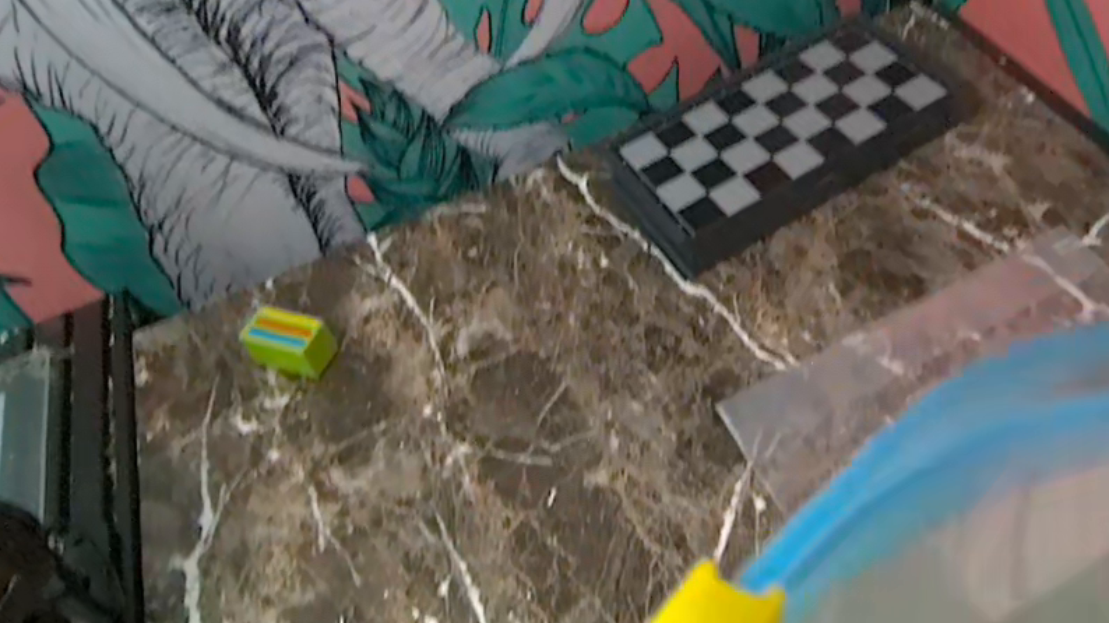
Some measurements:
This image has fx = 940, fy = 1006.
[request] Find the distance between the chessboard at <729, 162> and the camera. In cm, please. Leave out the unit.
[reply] 67.8
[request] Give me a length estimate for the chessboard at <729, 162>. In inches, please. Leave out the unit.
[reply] 9.9
